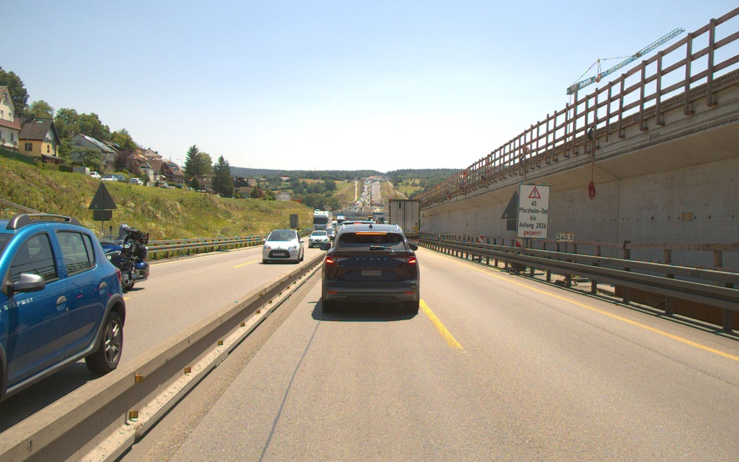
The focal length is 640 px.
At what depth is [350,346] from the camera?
27.6ft

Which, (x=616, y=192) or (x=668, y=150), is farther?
(x=616, y=192)

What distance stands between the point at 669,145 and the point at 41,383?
17235 mm

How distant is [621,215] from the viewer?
23.4m

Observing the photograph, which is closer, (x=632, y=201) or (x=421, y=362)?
(x=421, y=362)

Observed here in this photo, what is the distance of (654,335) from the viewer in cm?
954

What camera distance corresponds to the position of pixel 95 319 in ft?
20.8

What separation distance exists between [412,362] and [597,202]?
2056 cm

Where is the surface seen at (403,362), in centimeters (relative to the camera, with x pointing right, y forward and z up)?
(39, 742, -145)

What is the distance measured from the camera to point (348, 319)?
432 inches

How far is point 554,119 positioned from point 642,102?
880 centimetres

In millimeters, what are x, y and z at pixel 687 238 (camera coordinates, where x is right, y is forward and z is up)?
(9267, 18652, -196)

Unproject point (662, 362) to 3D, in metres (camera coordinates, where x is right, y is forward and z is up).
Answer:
(3.46, 7.55, -1.48)

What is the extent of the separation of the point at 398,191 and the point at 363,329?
43.6 metres

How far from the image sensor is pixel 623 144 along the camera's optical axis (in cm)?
2075

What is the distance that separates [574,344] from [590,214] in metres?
19.2

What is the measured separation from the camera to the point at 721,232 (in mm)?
16849

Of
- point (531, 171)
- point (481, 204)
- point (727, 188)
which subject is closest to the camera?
point (727, 188)

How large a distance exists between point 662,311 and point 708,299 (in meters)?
2.03

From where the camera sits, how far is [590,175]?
25.3 metres

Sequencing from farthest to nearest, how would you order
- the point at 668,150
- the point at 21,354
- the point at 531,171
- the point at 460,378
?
the point at 531,171
the point at 668,150
the point at 460,378
the point at 21,354

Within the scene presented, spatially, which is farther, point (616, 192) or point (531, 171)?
point (531, 171)

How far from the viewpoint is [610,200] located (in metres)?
24.5
